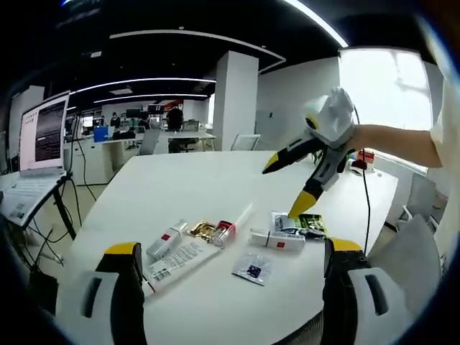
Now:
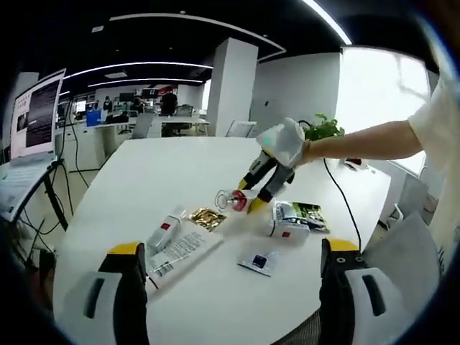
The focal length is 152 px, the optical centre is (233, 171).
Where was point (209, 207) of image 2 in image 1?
[207, 221]
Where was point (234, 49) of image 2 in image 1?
[235, 62]
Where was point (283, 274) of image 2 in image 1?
[277, 283]
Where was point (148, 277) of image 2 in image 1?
[146, 282]
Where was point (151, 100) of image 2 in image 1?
[157, 116]
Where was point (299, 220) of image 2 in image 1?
[297, 230]
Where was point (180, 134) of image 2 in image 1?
[187, 148]
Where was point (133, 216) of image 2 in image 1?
[137, 228]
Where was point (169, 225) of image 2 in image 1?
[169, 236]
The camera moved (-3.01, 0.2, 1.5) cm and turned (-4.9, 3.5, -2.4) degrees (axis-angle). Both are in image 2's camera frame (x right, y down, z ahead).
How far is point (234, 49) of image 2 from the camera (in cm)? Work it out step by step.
Match in image 1: (235, 62)
Lens distortion: too large to triangulate
Depth ≈ 227.0 cm
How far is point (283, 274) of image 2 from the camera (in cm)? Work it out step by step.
Match in image 1: (277, 283)
Lens distortion: too large to triangulate
Depth ≈ 20.5 cm
